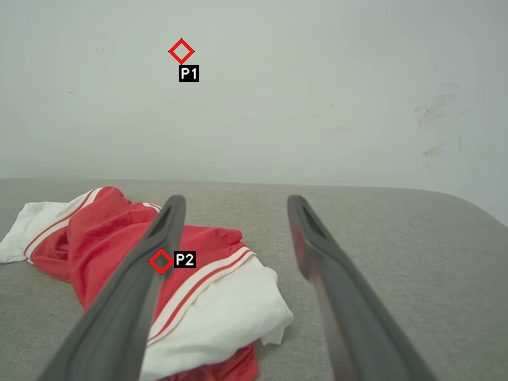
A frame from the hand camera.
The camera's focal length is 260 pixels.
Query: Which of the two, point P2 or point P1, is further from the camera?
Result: Point P1
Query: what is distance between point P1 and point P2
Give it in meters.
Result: About 0.583 m
